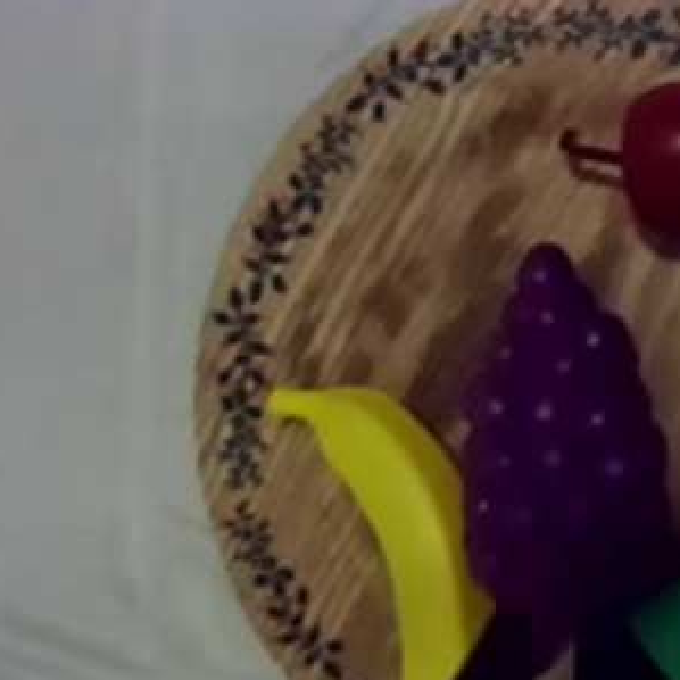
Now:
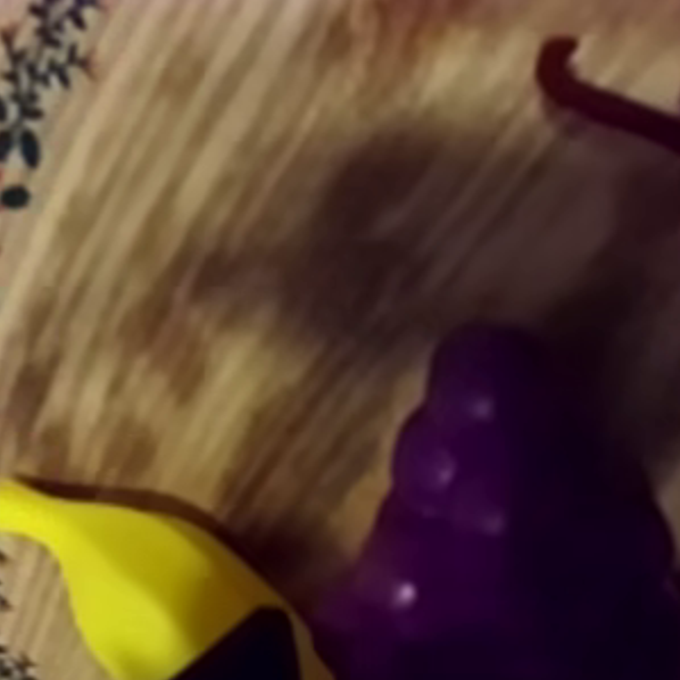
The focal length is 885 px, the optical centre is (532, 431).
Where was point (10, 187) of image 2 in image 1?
[302, 224]
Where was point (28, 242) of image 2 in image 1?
[310, 253]
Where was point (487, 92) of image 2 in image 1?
[545, 165]
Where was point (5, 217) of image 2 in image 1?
[298, 240]
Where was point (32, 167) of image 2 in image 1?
[316, 214]
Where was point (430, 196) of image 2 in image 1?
[520, 217]
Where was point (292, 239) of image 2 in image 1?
[454, 244]
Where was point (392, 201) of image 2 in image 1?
[502, 221]
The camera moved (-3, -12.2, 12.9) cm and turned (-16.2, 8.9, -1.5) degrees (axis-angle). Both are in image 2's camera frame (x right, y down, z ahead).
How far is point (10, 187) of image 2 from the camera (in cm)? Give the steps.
In image 1: (302, 224)
Lens distortion: too large to triangulate
Estimated depth ~ 15.0 cm
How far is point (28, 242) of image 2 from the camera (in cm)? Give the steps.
In image 1: (310, 253)
Lens distortion: too large to triangulate
Estimated depth ~ 15.5 cm
